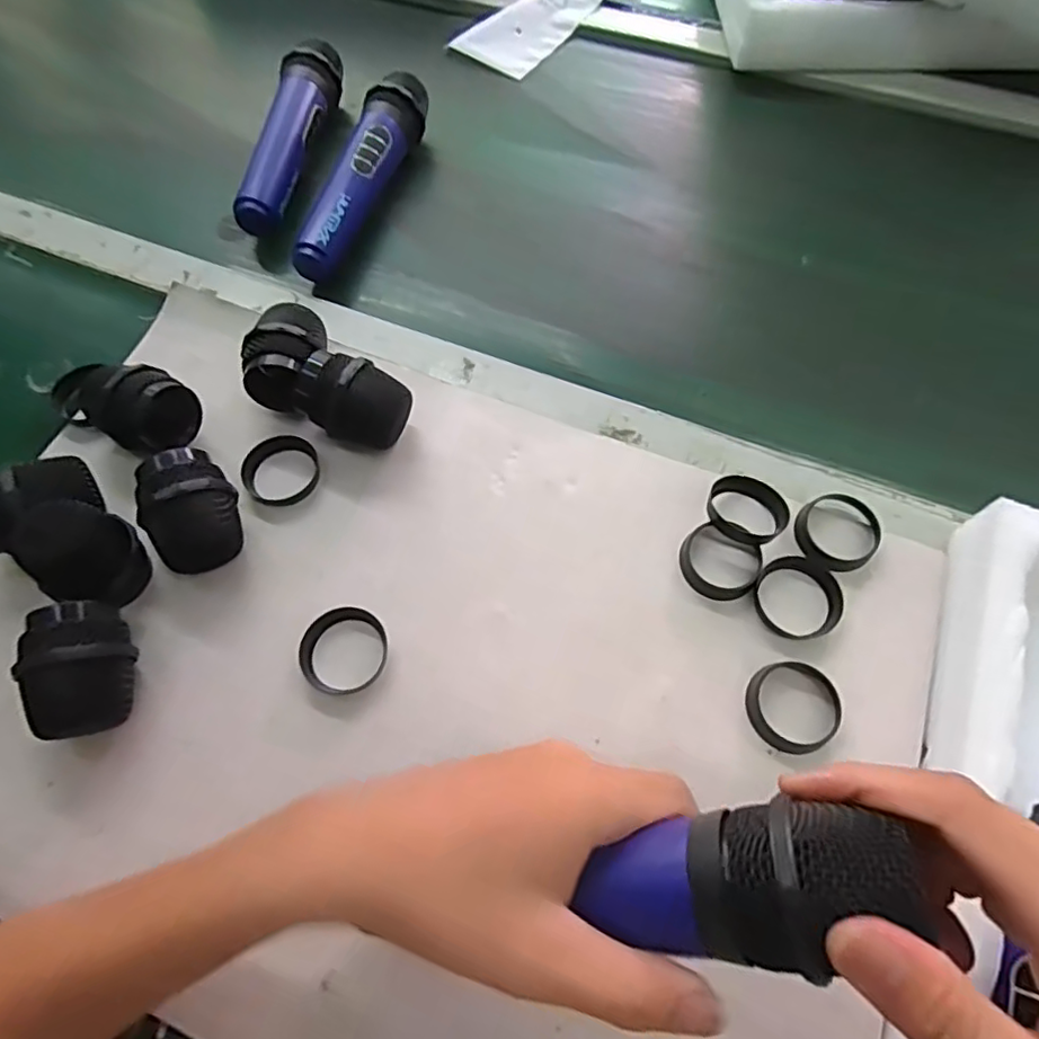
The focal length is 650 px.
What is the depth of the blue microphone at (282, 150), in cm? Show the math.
Edge pixels: (324, 41), (257, 237)
Actual size across the line of sight: about 16.0 cm
Size in pixels = sqrt((324 - 257)^2 + (237 - 41)^2) = 207 px
Distance = focal length * actual size / size in pixels = 650 * 16.0 / 207 = 50.2 cm
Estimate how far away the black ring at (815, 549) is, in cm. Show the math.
Edge pixels: (793, 532), (882, 532)
Actual size across the line of sight: about 4.9 cm
Size in pixels = 882 - 793 = 89 px
Distance = focal length * actual size / size in pixels = 650 * 4.9 / 89 = 35.8 cm
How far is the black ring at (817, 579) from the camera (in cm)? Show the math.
Edge pixels: (752, 598), (844, 598)
Actual size across the line of sight: about 4.8 cm
Size in pixels = 844 - 752 = 92 px
Distance = focal length * actual size / size in pixels = 650 * 4.8 / 92 = 33.9 cm
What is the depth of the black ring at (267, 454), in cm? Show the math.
Edge pixels: (240, 471), (320, 471)
Actual size across the line of sight: about 4.7 cm
Size in pixels = 320 - 240 = 80 px
Distance = focal length * actual size / size in pixels = 650 * 4.7 / 80 = 38.2 cm
